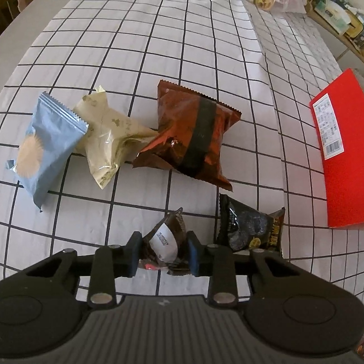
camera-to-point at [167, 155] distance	15.3cm.
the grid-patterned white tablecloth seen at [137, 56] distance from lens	22.2cm.
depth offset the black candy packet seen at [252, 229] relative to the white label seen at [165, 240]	3.8cm.
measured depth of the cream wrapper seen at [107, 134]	14.2cm.
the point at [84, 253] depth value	15.3cm.
